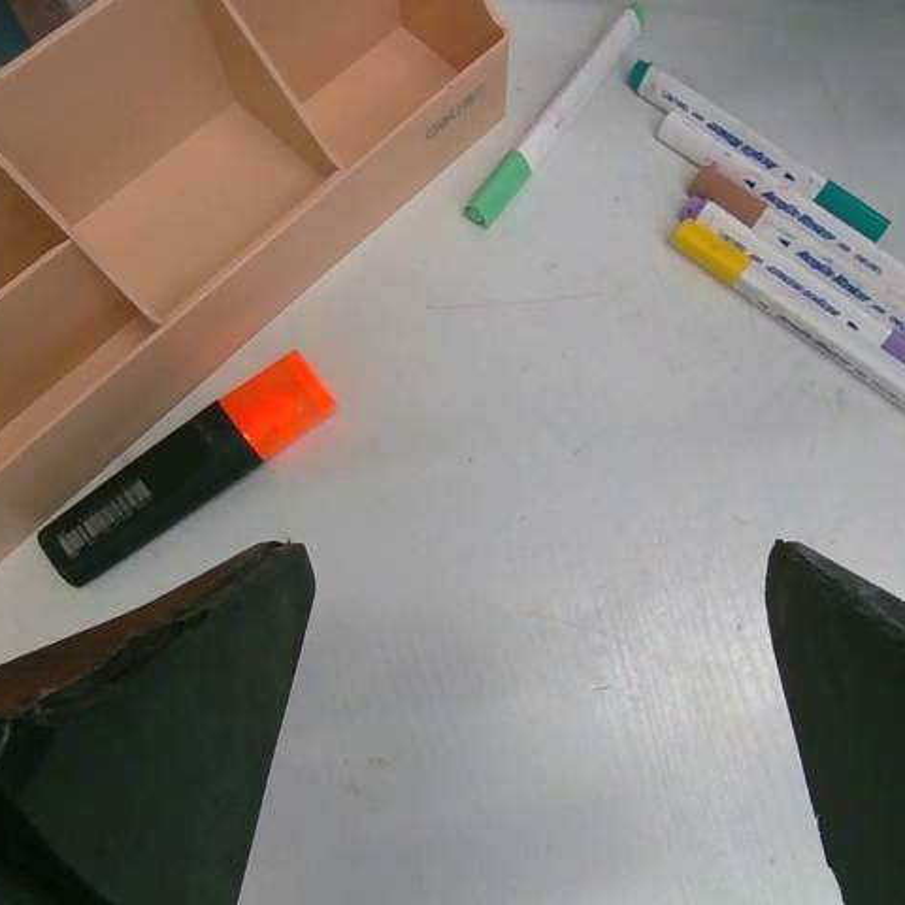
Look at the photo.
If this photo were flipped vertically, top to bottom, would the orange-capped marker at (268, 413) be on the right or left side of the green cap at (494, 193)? left
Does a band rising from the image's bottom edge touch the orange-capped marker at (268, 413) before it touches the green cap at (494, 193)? yes
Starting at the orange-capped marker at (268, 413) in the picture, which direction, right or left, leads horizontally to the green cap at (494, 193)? right
